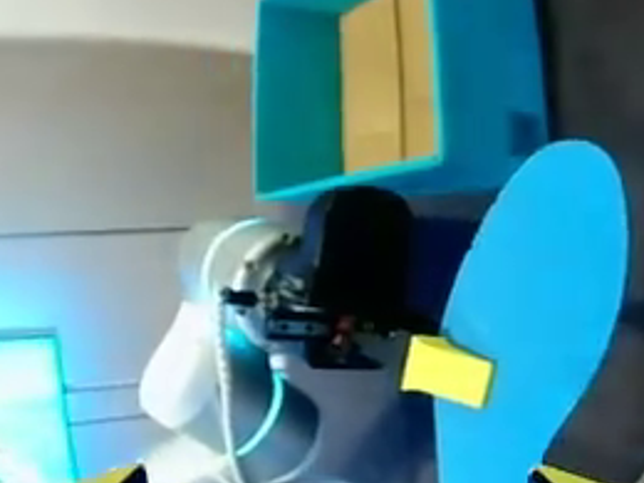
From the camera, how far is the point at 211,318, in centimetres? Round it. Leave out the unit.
44

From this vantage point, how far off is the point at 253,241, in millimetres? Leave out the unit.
394

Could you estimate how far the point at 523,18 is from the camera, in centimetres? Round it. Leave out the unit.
44

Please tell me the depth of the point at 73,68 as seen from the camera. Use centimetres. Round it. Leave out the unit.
141

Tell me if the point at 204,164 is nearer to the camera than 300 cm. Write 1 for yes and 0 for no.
1

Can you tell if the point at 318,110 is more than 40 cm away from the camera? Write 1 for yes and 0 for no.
1

